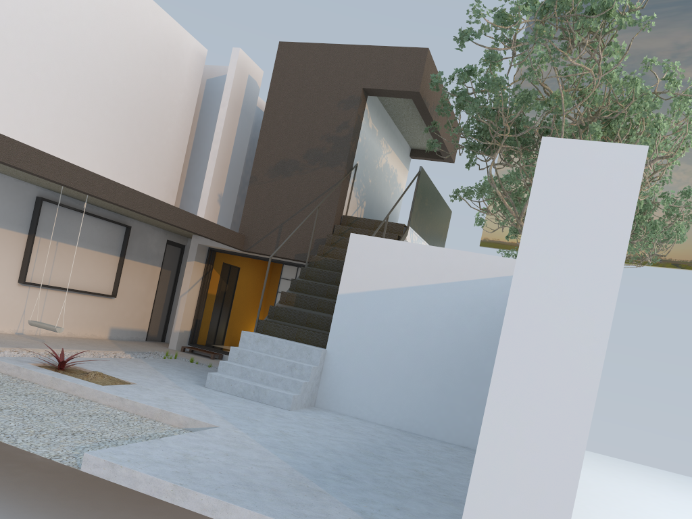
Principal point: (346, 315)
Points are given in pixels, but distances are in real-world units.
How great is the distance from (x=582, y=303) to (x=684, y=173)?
18.5 meters

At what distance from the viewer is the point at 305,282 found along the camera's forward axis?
874cm

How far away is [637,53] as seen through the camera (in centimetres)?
1951

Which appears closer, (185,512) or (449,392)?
(185,512)

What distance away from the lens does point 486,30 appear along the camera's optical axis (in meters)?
7.36

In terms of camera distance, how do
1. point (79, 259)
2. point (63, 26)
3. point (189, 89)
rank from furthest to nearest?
point (189, 89)
point (79, 259)
point (63, 26)

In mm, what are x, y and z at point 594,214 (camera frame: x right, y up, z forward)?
(1189, 485, 2858)

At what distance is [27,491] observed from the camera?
486 cm

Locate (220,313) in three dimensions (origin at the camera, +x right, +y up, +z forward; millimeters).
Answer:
(-2609, 56, 12417)

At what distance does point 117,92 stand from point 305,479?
8068 mm

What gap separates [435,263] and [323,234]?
327cm

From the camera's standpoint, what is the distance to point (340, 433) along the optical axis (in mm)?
6120

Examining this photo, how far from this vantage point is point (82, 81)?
903cm

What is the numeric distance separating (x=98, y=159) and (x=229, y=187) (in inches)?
108

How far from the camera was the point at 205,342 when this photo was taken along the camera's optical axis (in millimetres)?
12048

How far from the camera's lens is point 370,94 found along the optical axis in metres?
10.2

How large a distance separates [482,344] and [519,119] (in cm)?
382

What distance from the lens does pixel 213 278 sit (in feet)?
39.0

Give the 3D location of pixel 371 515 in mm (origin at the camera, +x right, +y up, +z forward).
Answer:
(156, -1234, 3680)

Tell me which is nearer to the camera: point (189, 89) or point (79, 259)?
point (79, 259)

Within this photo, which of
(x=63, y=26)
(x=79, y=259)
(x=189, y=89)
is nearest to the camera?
(x=63, y=26)

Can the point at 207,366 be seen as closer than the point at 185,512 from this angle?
No

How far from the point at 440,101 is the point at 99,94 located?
5452 mm
